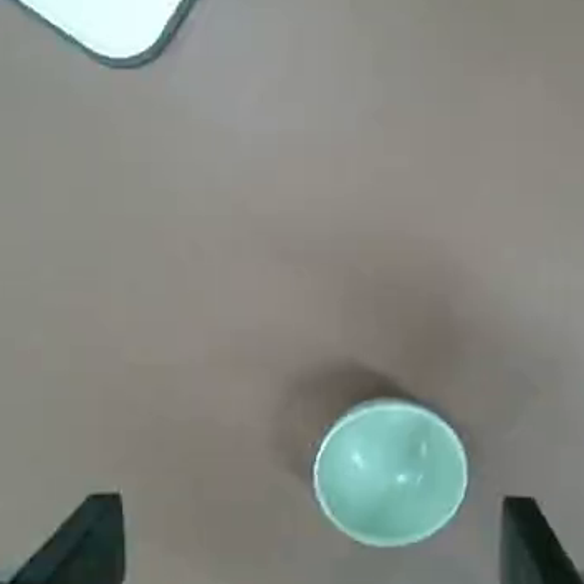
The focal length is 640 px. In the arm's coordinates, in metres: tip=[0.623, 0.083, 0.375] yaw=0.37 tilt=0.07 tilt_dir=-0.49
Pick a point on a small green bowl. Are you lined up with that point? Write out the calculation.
Small green bowl: pixel (392, 473)
Where the gripper would land: (327, 280)
Error right in the picture ≈ 0.053 m
Error up in the picture ≈ -0.163 m
Picture right, in the arm's axes = (cos(yaw), sin(yaw)) = (cos(0.37), sin(0.37)) = (0.932, 0.362)
Picture up, in the arm's axes = (-sin(yaw), cos(yaw)) = (-0.362, 0.932)
Move = error right · picture right + error up · picture up = 0.053 · (0.932, 0.362) + (-0.163) · (-0.362, 0.932) = (0.108, -0.133) m
Target = tip + move = (0.623, 0.083) + (0.108, -0.133) = (0.731, -0.050) m
Distance to move = √(0.108² + (-0.133)²) = 0.171 m
Lined up (within 0.02 m)? 0.171 ≥ 0.02, so no
